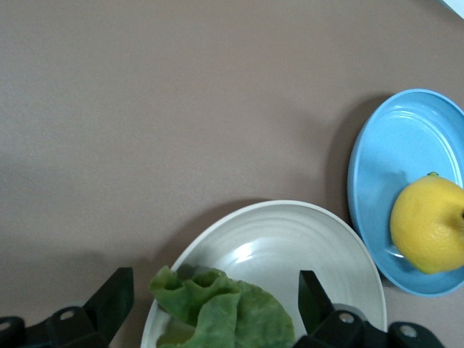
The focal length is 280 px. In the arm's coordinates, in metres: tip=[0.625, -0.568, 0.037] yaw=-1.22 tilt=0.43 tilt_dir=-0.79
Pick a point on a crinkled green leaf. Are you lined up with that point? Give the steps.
Crinkled green leaf: pixel (221, 311)
Where the gripper would land: (207, 276)
Gap right in the image: about 0.005 m
Gap up in the image: about -0.020 m
Image right, in the arm's axes = (cos(yaw), sin(yaw)) = (cos(-1.22), sin(-1.22)) = (0.344, -0.939)
Image up, in the arm's axes = (-sin(yaw), cos(yaw)) = (0.939, 0.344)
Move = gap right * image right + gap up * image up = 0.005 * (0.344, -0.939) + (-0.020) * (0.939, 0.344) = (-0.017, -0.012) m
Target = tip + move = (0.625, -0.568) + (-0.017, -0.012) = (0.608, -0.580) m
Distance to move = sqrt((-0.017)^2 + (-0.012)^2) = 0.021 m
Lined up (within 0.02 m)? 0.021 >= 0.02, so no
